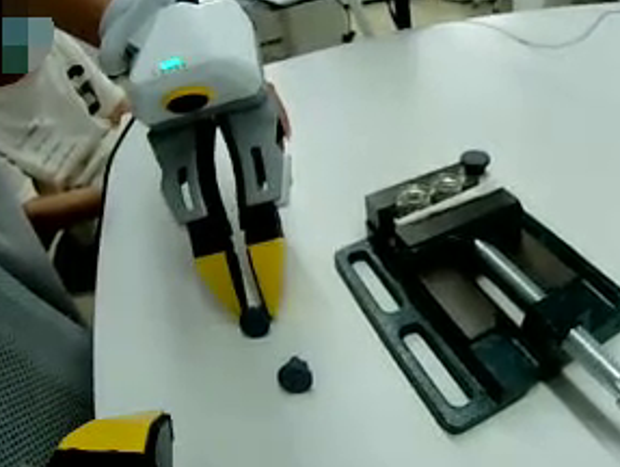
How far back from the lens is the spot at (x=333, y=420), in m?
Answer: 0.222 m.
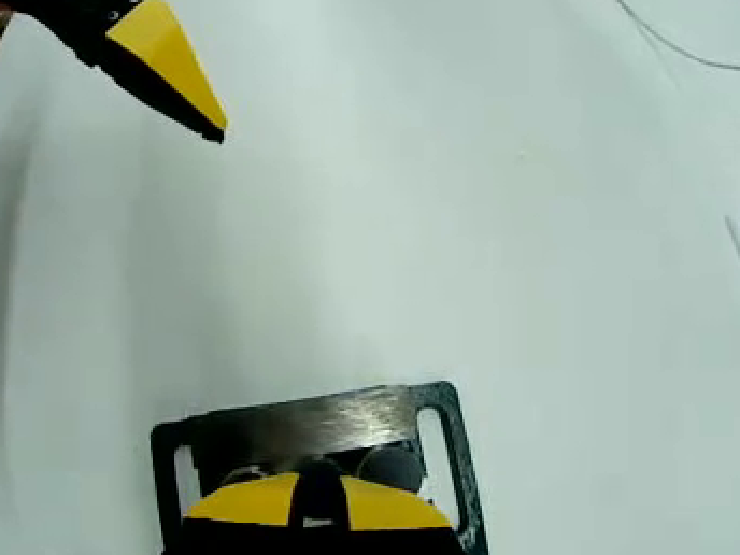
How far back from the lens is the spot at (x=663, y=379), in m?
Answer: 0.216 m.
